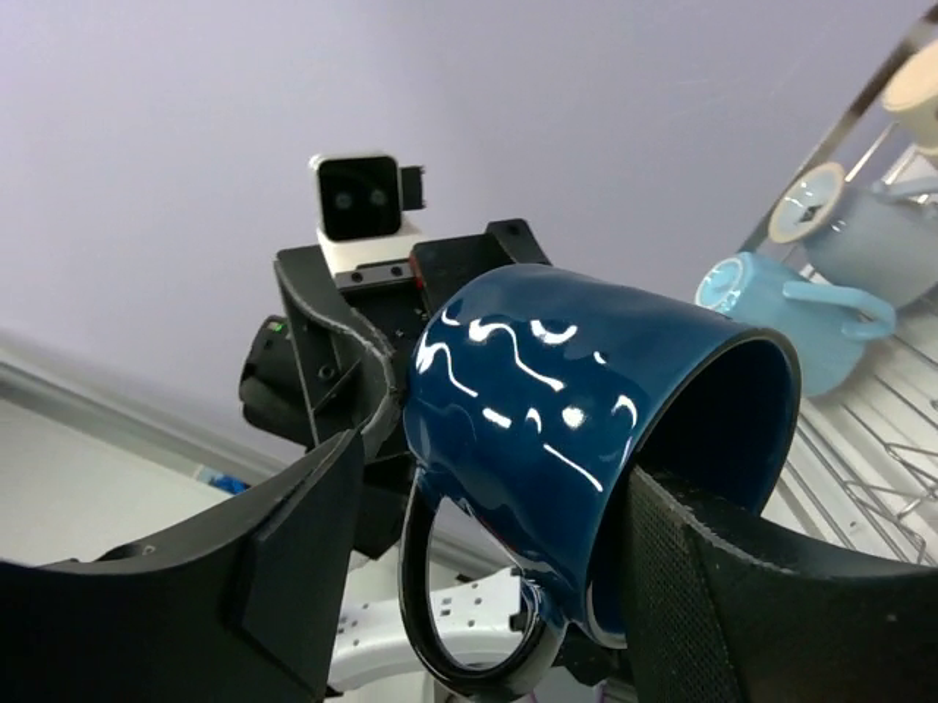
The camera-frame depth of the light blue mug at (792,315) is 41 centimetres.
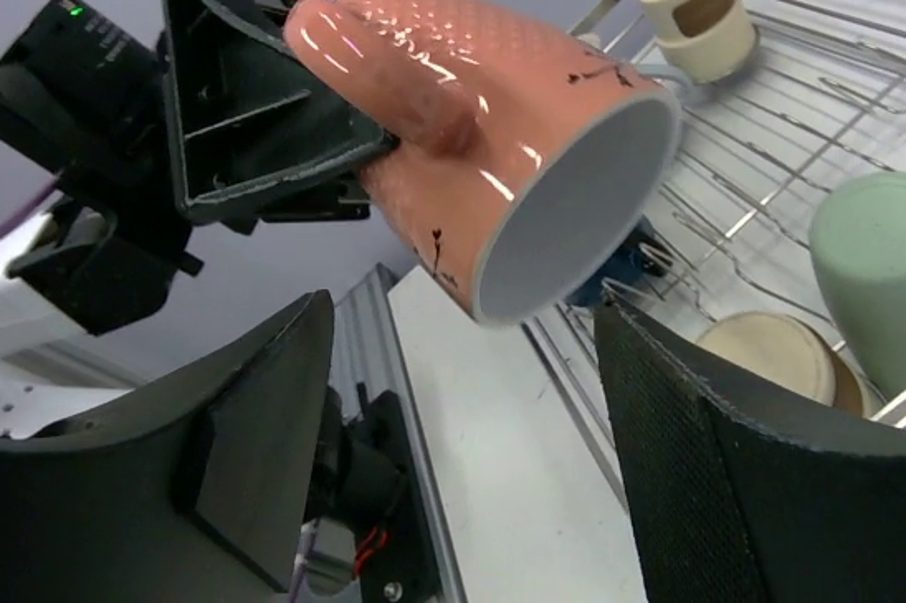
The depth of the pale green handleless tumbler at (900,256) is 24 centimetres.
